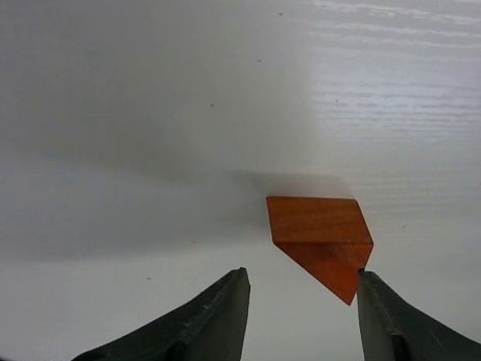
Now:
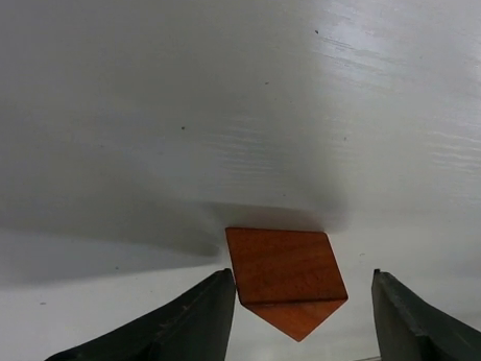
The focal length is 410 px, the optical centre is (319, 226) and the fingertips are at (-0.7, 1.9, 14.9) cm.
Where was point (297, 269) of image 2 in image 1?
[326, 223]
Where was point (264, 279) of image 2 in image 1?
[295, 228]
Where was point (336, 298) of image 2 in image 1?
[361, 243]
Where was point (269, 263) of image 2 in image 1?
[301, 218]
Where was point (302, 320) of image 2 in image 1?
[339, 272]
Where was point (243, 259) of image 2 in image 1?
[279, 215]
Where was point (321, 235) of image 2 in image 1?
[352, 201]
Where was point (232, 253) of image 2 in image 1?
[270, 213]
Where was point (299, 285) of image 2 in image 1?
[327, 233]
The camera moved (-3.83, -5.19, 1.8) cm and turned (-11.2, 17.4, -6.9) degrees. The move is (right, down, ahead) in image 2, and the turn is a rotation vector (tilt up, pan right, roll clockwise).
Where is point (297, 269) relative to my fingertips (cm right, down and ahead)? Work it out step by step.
Match in image 1: (326, 223)
Lens distortion: small
With the camera's turn undone = (326, 223) rotated by (11.2, -17.4, 6.9) degrees = (202, 132)
Disparity in y = 132 - 269 = -137 px
Pixels from centre = 132 - 226 = -94 px
Depth = (focal length · move down - pixels from centre · move ahead) / disparity = (410 · (-5.19) - (-94) · 1.8) / (-137) = (-2127.9 - (-169.2)) / (-137) = -1958.7 / (-137) = 14.3 cm
Right of the camera = (x - centre x) · depth / focal length = (297 - 319) · 14.3 / 410 = -0.8 cm
Down from the camera = (y - centre y) · depth / focal length = (269 - 226) · 14.3 / 410 = 1.5 cm
Offset = (right, down, depth) - fingertips = (-0.8, 1.5, 14.3) - (-0.7, 1.9, 14.9) = (-0.1, -0.4, -0.6) cm
Would closing now pinch that exact spot? yes
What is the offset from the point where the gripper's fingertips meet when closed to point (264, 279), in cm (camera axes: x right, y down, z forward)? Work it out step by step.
Match in image 1: (295, 228)
Lens distortion: small
With the camera's turn undone = (295, 228) rotated by (11.2, -17.4, 6.9) degrees = (167, 133)
Disparity in y = 133 - 279 = -146 px
Pixels from centre = 133 - 226 = -93 px
Depth = (focal length · move down - pixels from centre · move ahead) / disparity = (410 · (-5.19) - (-93) · 1.8) / (-146) = (-2127.9 - (-167.4)) / (-146) = -1960.5 / (-146) = 13.4 cm
Right of the camera = (x - centre x) · depth / focal length = (264 - 319) · 13.4 / 410 = -1.8 cm
Down from the camera = (y - centre y) · depth / focal length = (279 - 226) · 13.4 / 410 = 1.7 cm
Offset = (right, down, depth) - fingertips = (-1.8, 1.7, 13.4) - (-0.7, 1.9, 14.9) = (-1.1, -0.2, -1.5) cm
Would closing now pinch that exact spot? maybe
